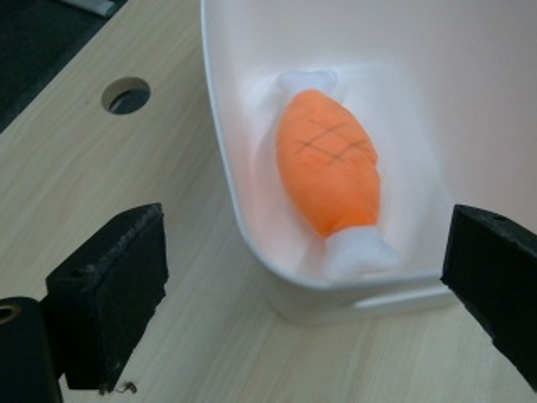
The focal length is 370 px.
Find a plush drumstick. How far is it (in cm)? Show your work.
Position in the image: (326, 155)
Opposite edges: (284, 181), (375, 164)
Size in the image = √((375 − 284)² + (181 − 164)²) = 93 px
Real size ≈ 6.9 cm
Distance = focal length × real size ÷ size in the image = 370 × 6.9 ÷ 93 = 27.5 cm
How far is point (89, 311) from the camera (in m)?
0.064
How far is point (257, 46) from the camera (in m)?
0.338
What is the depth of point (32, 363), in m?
0.051
